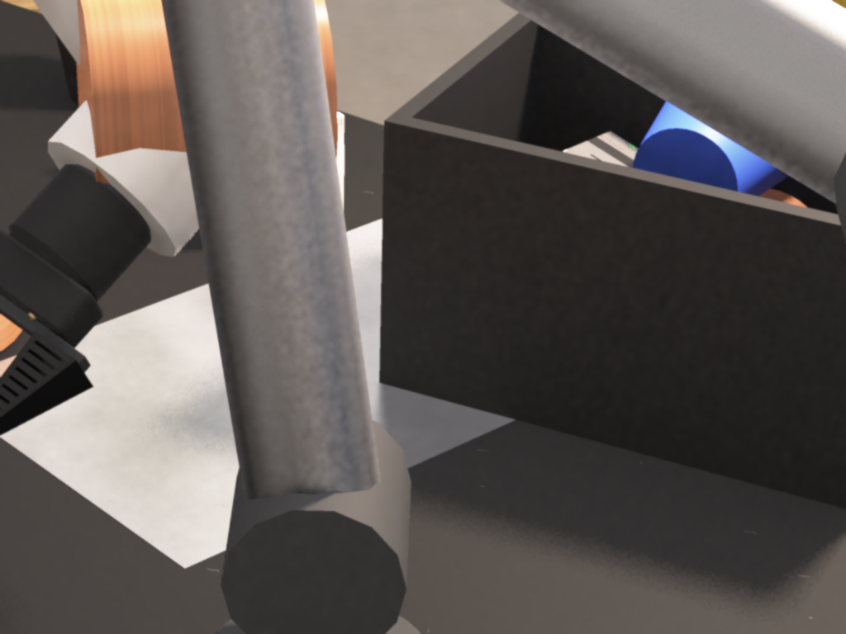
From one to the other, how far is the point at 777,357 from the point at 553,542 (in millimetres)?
158

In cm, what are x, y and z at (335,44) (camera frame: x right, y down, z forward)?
(-14.1, -43.6, 433.7)

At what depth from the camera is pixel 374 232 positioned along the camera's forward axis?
1.77m

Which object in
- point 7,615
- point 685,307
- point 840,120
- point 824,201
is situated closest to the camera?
point 840,120

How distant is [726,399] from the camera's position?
149.6 cm

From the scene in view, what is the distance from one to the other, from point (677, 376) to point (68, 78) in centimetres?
61.5

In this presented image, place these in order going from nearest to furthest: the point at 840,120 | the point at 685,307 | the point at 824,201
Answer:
1. the point at 840,120
2. the point at 685,307
3. the point at 824,201

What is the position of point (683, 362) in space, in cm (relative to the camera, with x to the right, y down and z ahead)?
(14.4, 2.5, 149.8)

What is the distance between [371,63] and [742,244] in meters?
2.86

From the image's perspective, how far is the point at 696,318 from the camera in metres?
1.48

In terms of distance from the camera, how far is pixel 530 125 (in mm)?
1694

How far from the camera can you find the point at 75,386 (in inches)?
50.87

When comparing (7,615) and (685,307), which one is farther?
(685,307)

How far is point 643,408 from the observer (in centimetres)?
152.4

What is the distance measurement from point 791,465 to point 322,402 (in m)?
0.39

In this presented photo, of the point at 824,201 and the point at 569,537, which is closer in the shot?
the point at 569,537

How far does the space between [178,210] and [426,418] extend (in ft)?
1.01

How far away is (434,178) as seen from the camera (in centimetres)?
152.0

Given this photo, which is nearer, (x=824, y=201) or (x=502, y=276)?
(x=502, y=276)

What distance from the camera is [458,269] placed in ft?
5.05

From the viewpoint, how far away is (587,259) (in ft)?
4.91

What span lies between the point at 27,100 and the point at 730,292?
2.204 ft

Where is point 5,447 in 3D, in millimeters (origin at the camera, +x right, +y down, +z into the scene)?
(-235, 74, 1527)
